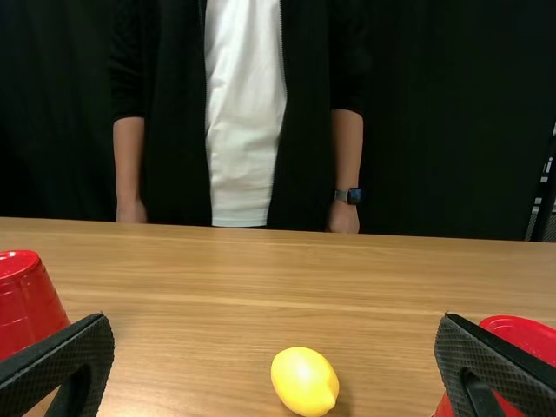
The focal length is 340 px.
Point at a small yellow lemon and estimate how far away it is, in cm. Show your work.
Pixel: (306, 382)
Edges: (279, 397), (331, 366)
Apparent size = sqrt((331 - 279)^2 + (397 - 366)^2) = 61 px
True size ≈ 5.0 cm
Distance from the camera = focal length * true size / apparent size = 340 * 5.0 / 61 = 27.9 cm
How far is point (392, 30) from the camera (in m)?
0.693
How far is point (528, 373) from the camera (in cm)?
6.1
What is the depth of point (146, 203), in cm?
72.6
